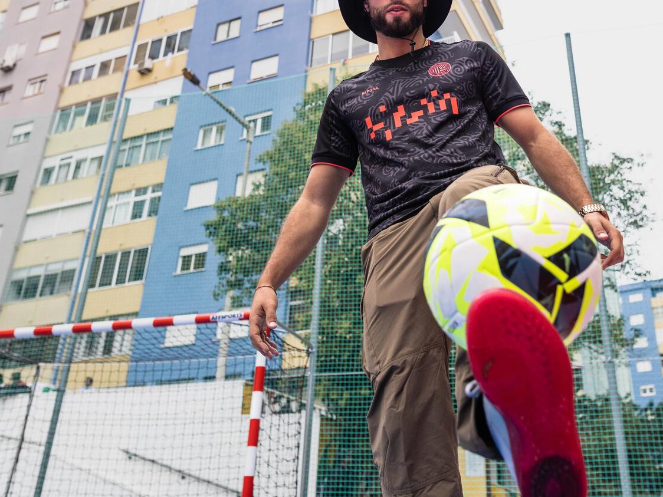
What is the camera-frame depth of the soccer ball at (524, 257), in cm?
111.4
